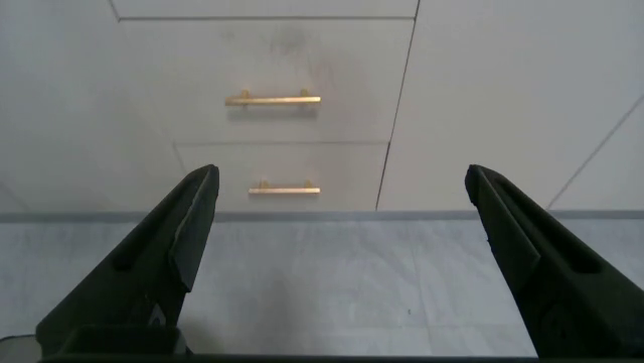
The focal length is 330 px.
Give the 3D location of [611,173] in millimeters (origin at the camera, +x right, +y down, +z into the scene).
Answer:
(635, -15, 709)

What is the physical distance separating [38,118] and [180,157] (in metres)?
0.239

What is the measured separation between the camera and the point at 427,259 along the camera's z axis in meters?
0.821

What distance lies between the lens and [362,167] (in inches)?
27.39

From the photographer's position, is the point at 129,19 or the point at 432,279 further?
the point at 432,279

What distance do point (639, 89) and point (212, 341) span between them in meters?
0.930

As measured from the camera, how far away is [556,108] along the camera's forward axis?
571 mm

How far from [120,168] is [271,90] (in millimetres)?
388

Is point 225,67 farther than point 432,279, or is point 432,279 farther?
point 432,279

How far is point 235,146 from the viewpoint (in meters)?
0.633

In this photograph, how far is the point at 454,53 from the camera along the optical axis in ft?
1.621

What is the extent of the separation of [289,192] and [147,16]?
1.331 feet

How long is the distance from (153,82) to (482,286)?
2.643 ft

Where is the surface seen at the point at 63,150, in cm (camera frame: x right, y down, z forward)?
(-50.0, -5.9, 63.8)

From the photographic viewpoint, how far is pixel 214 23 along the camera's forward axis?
447 millimetres

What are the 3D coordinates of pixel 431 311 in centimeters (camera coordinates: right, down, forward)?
(25.2, 29.4, 74.1)

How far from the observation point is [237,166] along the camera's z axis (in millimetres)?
679

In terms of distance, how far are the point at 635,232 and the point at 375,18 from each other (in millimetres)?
926

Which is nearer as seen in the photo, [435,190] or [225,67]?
[225,67]

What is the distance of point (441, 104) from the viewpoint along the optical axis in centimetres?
56.8

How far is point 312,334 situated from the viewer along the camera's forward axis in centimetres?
72.2
